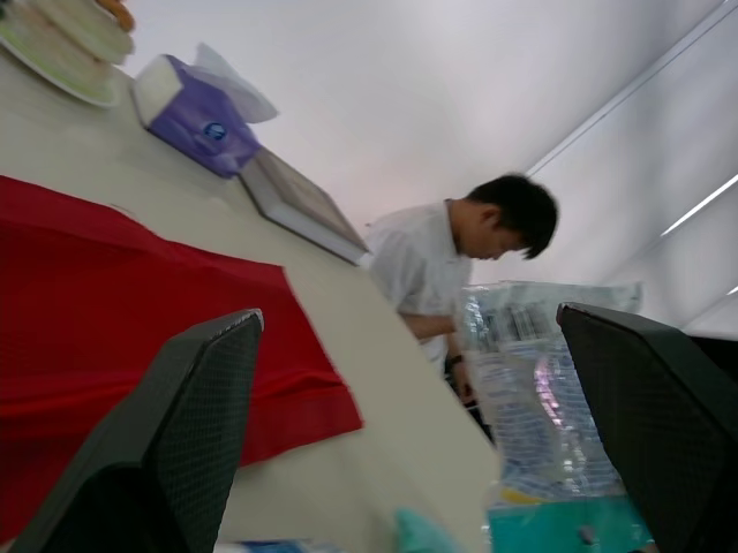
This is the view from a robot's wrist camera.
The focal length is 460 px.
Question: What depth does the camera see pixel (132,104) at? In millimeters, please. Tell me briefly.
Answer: The depth of pixel (132,104) is 499 millimeters.

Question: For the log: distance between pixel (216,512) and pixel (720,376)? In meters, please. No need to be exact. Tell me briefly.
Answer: The segment joining pixel (216,512) and pixel (720,376) has a length of 0.08 meters.

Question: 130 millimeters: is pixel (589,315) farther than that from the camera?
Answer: No.

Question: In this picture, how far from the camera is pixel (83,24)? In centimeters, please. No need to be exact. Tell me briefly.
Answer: The camera is separated from pixel (83,24) by 38 centimeters.

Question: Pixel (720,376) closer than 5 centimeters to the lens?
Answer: No.

